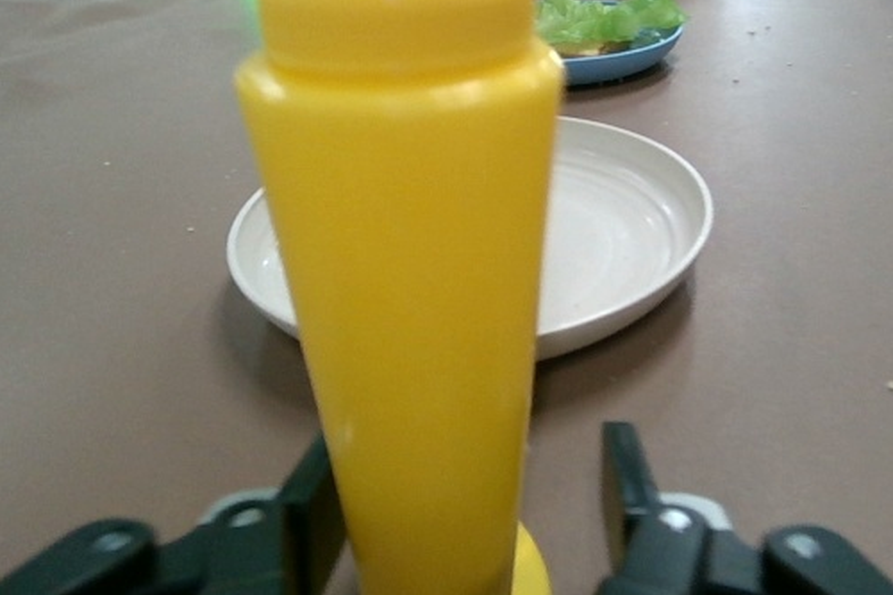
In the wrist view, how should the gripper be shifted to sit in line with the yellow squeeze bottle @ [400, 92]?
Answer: 0.003 m left, 0.081 m up
